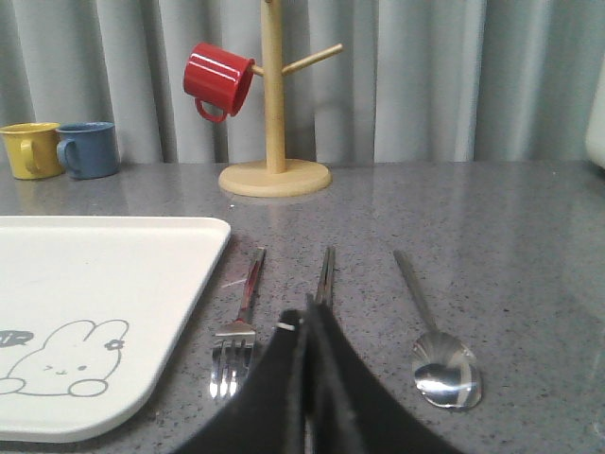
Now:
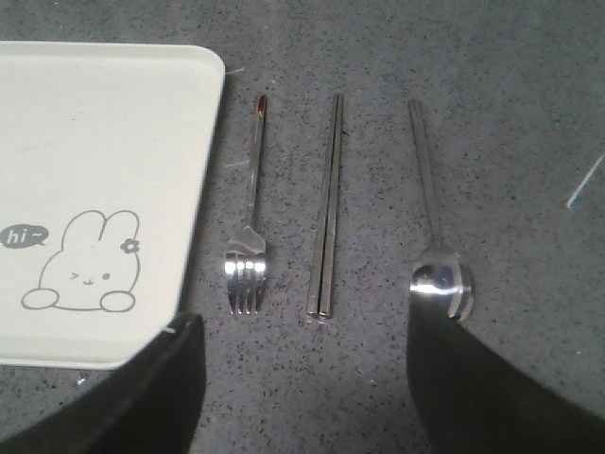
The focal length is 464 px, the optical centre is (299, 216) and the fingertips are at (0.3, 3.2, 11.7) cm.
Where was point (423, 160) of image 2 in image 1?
[413, 285]
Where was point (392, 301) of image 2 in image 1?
[393, 388]
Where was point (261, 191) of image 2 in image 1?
[256, 306]
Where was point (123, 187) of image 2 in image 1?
[119, 304]
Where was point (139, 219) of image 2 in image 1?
[129, 326]
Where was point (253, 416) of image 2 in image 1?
out of view
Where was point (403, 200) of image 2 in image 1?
[396, 312]
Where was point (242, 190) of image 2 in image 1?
[236, 306]
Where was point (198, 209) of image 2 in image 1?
[189, 317]
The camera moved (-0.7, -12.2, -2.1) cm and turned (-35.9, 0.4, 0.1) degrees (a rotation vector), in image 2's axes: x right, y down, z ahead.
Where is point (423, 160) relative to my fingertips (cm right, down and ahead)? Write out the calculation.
Same point in image 1: (413, 285)
Lens distortion: small
Corrected for the turn = (413, 285) rotated by (35.9, -0.4, -0.1) degrees = (422, -25)
Parallax in y = -25 - 160 = -185 px
Pixels from centre = -25 - 216 = -241 px
Depth = (focal length * move down - pixels from centre * move ahead) / parallax = (464 * (-12.2) - (-241) * (-2.1)) / (-185) = (-5660.8 - 506.1) / (-185) = -6166.9 / (-185) = 33.3 cm
Right of the camera = (x - centre x) * depth / focal length = (423 - 299) * 33.3 / 464 = 8.9 cm
Down from the camera = (y - centre y) * depth / focal length = (160 - 216) * 33.3 / 464 = -4.0 cm
Offset = (right, down, depth) - fingertips = (8.9, -4.0, 33.3) - (0.3, 3.2, 11.7) = (8.6, -7.2, 21.6) cm
Would closing now pinch that exact spot? no
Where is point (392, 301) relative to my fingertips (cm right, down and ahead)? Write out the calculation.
Same point in image 1: (393, 388)
Lens distortion: small
Corrected for the turn = (393, 388) rotated by (35.9, -0.4, -0.1) degrees = (387, 87)
Parallax in y = 87 - 301 = -214 px
Pixels from centre = 87 - 216 = -129 px
Depth = (focal length * move down - pixels from centre * move ahead) / parallax = (464 * (-12.2) - (-129) * (-2.1)) / (-214) = (-5660.8 - 270.9) / (-214) = -5931.7 / (-214) = 27.7 cm
Right of the camera = (x - centre x) * depth / focal length = (392 - 299) * 27.7 / 464 = 5.6 cm
Down from the camera = (y - centre y) * depth / focal length = (301 - 216) * 27.7 / 464 = 5.1 cm
Offset = (right, down, depth) - fingertips = (5.6, 5.1, 27.7) - (0.3, 3.2, 11.7) = (5.3, 1.9, 16.0) cm
Would closing now pinch that exact spot? no
